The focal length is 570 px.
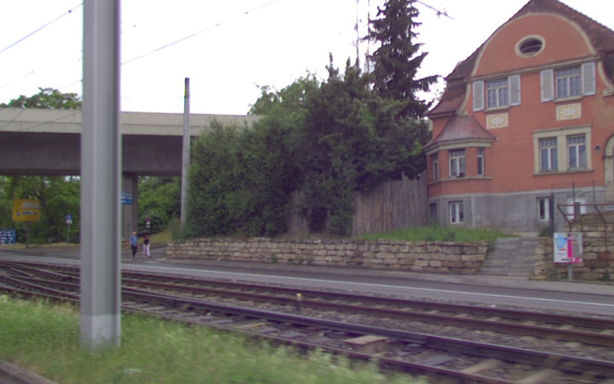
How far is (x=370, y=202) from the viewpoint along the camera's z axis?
28.7m

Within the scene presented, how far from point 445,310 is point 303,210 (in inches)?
756

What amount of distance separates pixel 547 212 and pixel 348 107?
35.3ft

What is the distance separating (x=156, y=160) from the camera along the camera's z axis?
48.7 metres

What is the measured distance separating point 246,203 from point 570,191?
1702cm

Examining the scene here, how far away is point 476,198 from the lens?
28.1 meters

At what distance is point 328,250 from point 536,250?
31.6 feet

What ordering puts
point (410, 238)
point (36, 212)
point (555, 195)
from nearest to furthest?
point (410, 238) < point (555, 195) < point (36, 212)

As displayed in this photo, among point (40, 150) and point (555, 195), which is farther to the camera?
point (40, 150)

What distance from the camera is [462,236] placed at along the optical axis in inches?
922

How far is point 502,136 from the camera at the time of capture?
28.2 meters

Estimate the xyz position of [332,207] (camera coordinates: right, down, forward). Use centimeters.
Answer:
(127, 76, 2802)

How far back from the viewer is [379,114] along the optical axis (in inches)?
1098

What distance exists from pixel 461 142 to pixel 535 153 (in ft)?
11.9

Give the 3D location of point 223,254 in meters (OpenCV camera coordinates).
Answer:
(-4.74, 3.55, 33.47)

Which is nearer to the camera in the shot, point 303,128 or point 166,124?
point 303,128

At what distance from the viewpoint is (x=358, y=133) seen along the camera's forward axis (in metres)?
27.6

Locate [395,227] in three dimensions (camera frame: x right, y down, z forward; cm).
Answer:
(459, 176, 2926)

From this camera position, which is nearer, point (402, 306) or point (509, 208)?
point (402, 306)

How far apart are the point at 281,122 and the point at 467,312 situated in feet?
79.3

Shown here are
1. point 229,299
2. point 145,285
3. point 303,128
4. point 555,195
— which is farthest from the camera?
point 303,128

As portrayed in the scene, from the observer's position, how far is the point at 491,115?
2861 cm

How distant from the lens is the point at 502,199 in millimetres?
27865
